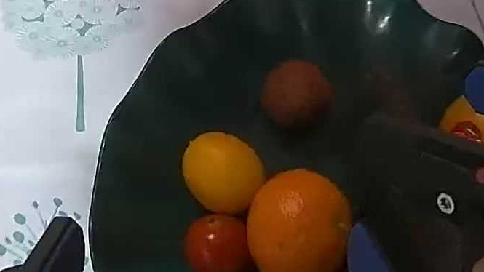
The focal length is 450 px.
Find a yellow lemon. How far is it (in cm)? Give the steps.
Pixel: (222, 171)
Edges: (200, 204), (241, 139)
Apparent size = √((241 - 200)² + (204 - 139)²) = 77 px
Physical size ≈ 3.2 cm
Depth = focal length × physical size / apparent size = 450 × 3.2 / 77 = 18.7 cm
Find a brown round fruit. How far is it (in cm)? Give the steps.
Pixel: (295, 94)
Edges: (268, 116), (322, 71)
Apparent size = √((322 - 268)² + (116 - 71)²) = 70 px
Physical size ≈ 3.2 cm
Depth = focal length × physical size / apparent size = 450 × 3.2 / 70 = 20.6 cm
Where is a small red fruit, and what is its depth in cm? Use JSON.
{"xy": [215, 247], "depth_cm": 17.0}
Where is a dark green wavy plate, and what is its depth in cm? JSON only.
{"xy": [286, 25], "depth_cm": 22.5}
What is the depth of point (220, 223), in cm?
17.3
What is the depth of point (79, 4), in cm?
24.3
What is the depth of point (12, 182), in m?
0.20
